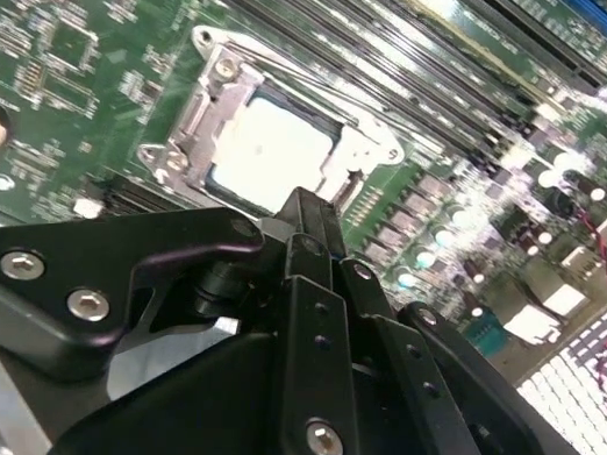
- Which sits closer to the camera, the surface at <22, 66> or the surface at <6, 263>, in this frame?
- the surface at <6, 263>
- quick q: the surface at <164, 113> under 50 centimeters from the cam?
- yes
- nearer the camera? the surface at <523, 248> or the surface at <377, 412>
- the surface at <377, 412>
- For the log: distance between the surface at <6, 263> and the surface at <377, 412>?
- 6.7 centimeters
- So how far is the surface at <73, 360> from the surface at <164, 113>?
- 15.3 centimeters
